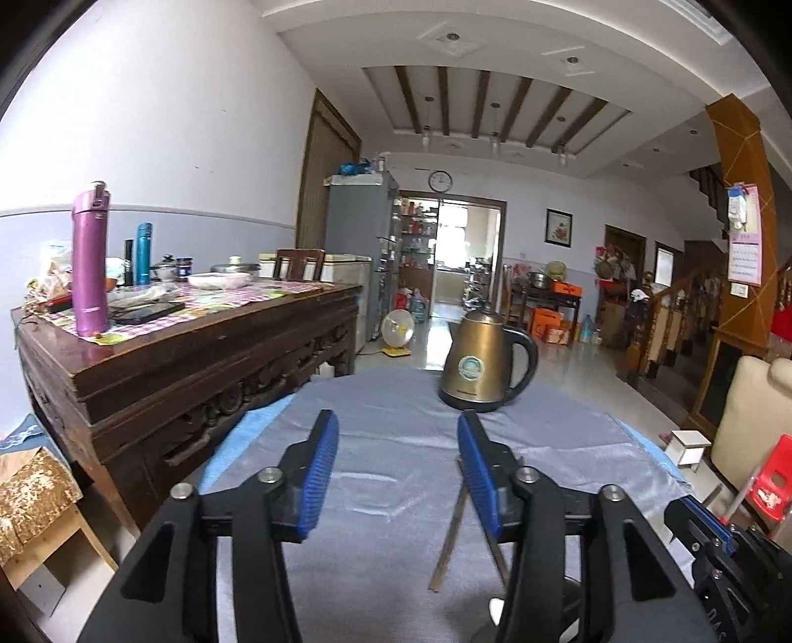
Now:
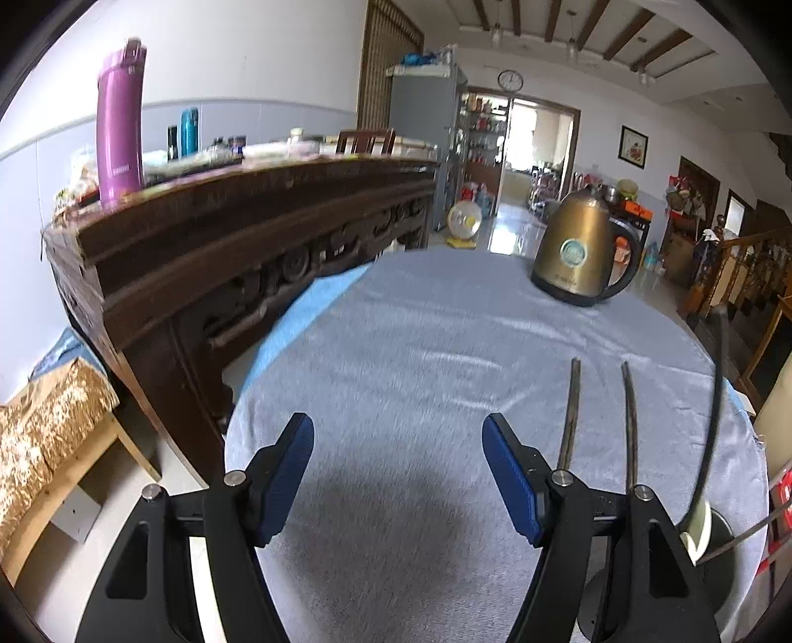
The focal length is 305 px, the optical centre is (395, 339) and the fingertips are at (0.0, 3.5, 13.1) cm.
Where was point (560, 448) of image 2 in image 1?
[445, 539]
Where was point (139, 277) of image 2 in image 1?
[115, 412]
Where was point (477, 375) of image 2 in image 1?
[375, 489]
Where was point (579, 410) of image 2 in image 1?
[465, 507]
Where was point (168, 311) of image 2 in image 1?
[136, 438]
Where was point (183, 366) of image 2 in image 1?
[148, 479]
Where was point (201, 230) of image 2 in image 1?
[158, 377]
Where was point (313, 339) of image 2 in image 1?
[245, 463]
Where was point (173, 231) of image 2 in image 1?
[137, 378]
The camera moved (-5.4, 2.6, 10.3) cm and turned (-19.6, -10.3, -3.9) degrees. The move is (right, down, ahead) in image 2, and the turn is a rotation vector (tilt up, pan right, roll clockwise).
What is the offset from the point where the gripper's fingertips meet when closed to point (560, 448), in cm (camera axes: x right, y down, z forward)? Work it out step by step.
Same point in image 1: (445, 539)
Lens distortion: too large to triangulate
Depth ≈ 25.2 cm
Right of the camera ≈ 16.2 cm
Down from the camera ≈ 10.6 cm
From the fingertips = (right, down, depth) - fingertips = (16.2, 10.6, 25.2) - (0.0, 3.5, 13.1) = (16.2, 7.1, 12.1) cm
Between the fingers? no
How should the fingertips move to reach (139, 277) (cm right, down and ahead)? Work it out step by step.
Same point in image 1: (115, 412)
Lens distortion: too large to triangulate
Depth ≈ 18.7 cm
Right of the camera ≈ -21.9 cm
Down from the camera ≈ -5.3 cm
From the fingertips = (right, down, depth) - fingertips = (-21.9, -5.3, 18.7) - (0.0, 3.5, 13.1) = (-21.9, -8.8, 5.6) cm
Between the fingers? no
